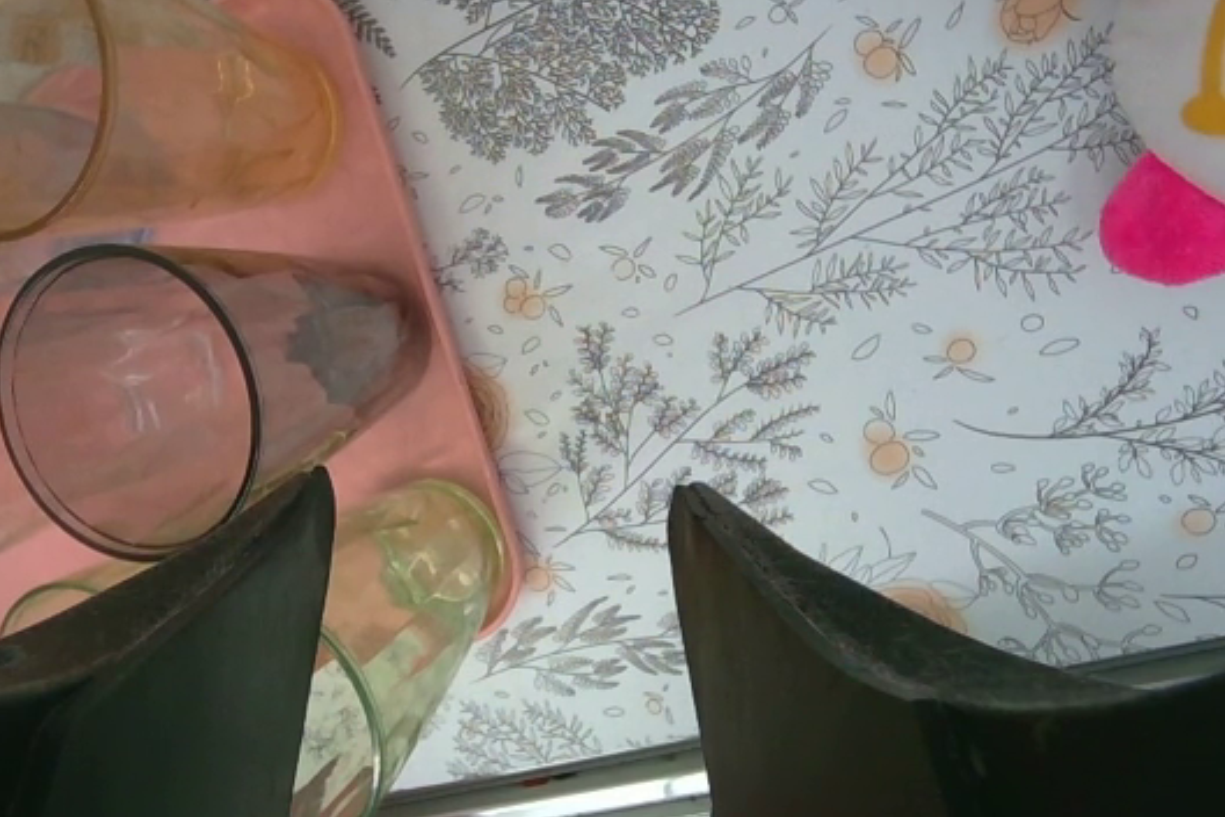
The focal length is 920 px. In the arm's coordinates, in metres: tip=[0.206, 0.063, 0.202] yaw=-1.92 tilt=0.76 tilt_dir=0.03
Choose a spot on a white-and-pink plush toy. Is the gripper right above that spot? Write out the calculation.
White-and-pink plush toy: pixel (1177, 38)
Spot straight below the gripper: (686, 350)
Offset right in the image ~ 0.127 m
Offset up in the image ~ 0.091 m
Image right, in the arm's axes = (cos(yaw), sin(yaw)) = (cos(-1.92), sin(-1.92)) = (-0.342, -0.940)
Image up, in the arm's axes = (-sin(yaw), cos(yaw)) = (0.940, -0.342)
Move = offset right * image right + offset up * image up = 0.127 * (-0.342, -0.940) + 0.091 * (0.940, -0.342) = (0.042, -0.151) m
Goal = tip + move = (0.206, 0.063) + (0.042, -0.151) = (0.248, -0.088) m
Distance to move = sqrt(0.042**2 + (-0.151)**2) = 0.157 m
Lined up (within 0.02 m)? 0.157 >= 0.02, so no
